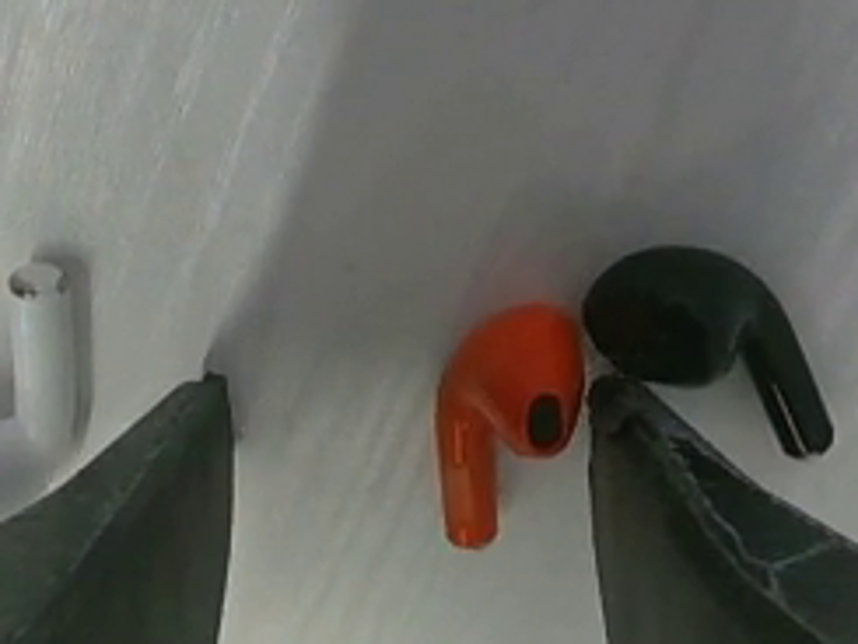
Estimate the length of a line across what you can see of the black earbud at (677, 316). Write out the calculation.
Physical size ~ 2.7 cm
Endpoints: (595, 276), (819, 385)
Size in the image = sqrt((819 - 595)**2 + (385 - 276)**2) = 249 px
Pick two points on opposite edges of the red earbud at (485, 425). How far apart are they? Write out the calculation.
Physical size ~ 1.6 cm
Endpoints: (436, 425), (576, 425)
Size in the image = 576 - 436 = 140 px
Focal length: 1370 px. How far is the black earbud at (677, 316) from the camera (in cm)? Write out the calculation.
Depth = focal length * physical size / size in the image = 1370 * 2.7 / 249 = 14.9 cm
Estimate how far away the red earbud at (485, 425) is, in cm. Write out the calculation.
Depth = focal length * physical size / size in the image = 1370 * 1.6 / 140 = 15.7 cm
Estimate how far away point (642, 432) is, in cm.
12.4
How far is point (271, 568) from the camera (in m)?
0.160
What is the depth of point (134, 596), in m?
0.099
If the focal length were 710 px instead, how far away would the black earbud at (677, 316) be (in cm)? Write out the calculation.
Depth = focal length * physical size / size in the image = 710 * 2.7 / 249 = 7.7 cm
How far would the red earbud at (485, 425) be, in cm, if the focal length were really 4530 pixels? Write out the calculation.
Depth = focal length * physical size / size in the image = 4530 * 1.6 / 140 = 51.8 cm
